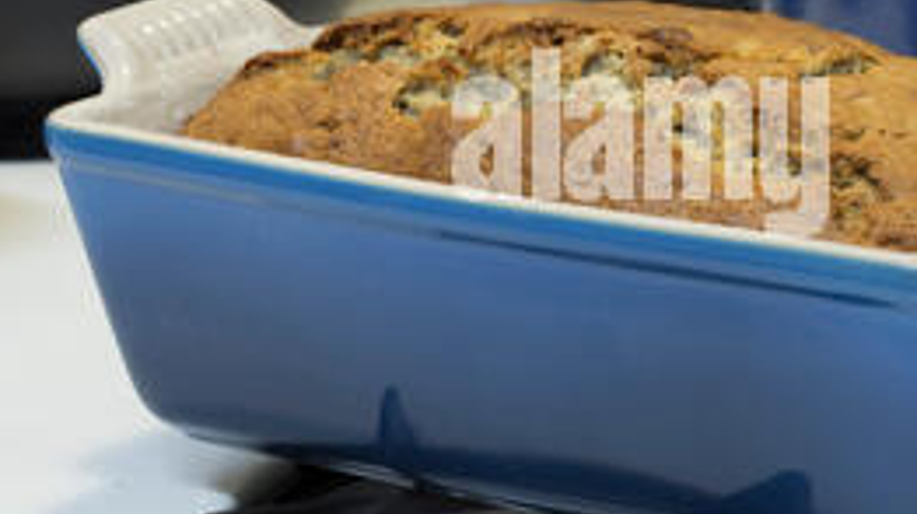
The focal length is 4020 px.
The distance from the camera to the blue ceramic loaf pan is 89 centimetres.
In camera coordinates, the banana bread loaf has a depth of 97 centimetres.
The loaf pan handle at (183, 36) appears at a camera distance of 101 centimetres.
